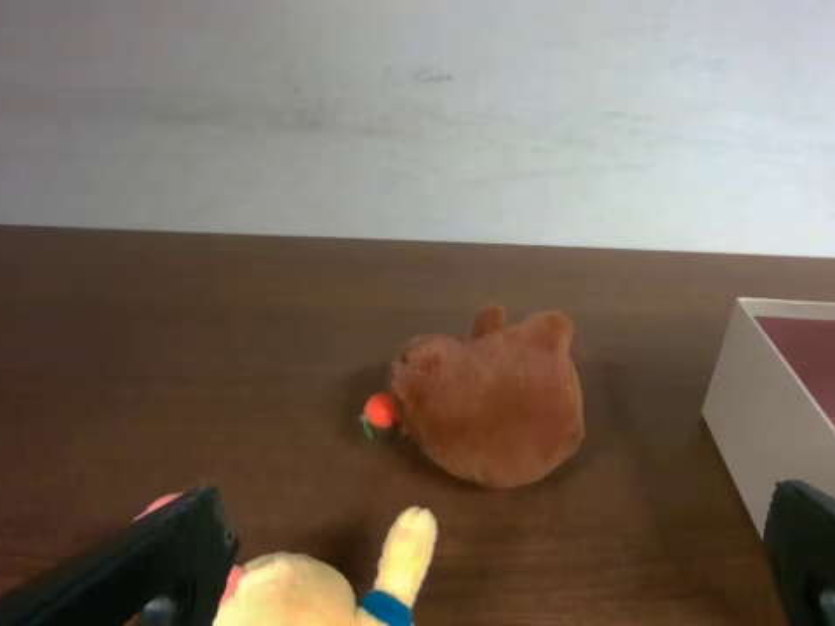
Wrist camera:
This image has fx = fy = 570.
- What distance along the pointing axis separates the jaws from the yellow plush toy at 291,592? Report lengths in millimeters. Tell me briefly.
- Roughly 64 millimetres.
- What distance along the pointing axis separates the jaws from the brown plush toy at 486,406? Report lengths in millimeters. Tell me briefly.
- Roughly 175 millimetres.
- I need to center on the yellow plush toy at 291,592. Shift left or right? Tell me briefly.
- Left, as far as I can tell.
- Give the lateral move that would center the gripper on the brown plush toy at 486,406. Report lengths in millimeters. Tell me briefly.
- Estimate: 9 millimetres left.
